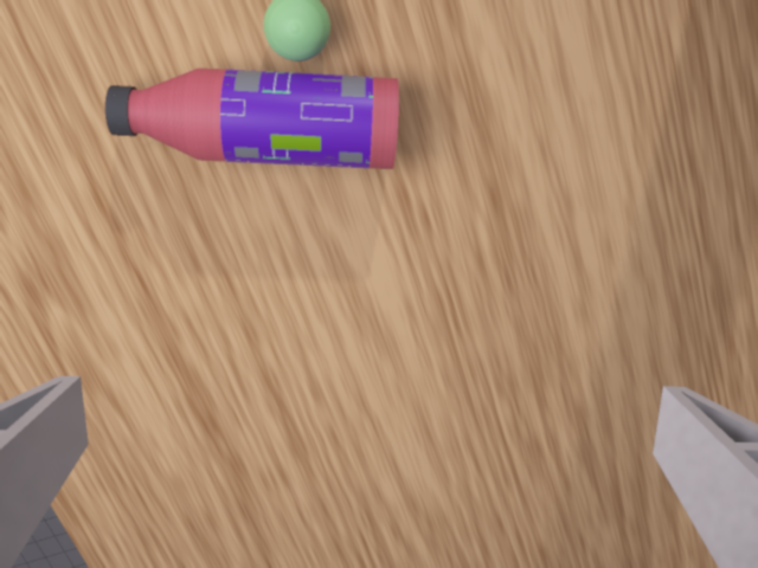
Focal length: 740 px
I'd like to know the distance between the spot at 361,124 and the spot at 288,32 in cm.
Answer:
6.7
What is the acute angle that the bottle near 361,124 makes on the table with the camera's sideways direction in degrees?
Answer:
3
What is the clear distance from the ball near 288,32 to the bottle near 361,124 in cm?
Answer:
0.7
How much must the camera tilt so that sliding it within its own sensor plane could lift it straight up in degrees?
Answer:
68
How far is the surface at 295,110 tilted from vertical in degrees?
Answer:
70
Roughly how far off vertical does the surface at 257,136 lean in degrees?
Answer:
76
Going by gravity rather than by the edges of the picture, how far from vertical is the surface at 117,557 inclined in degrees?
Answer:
90
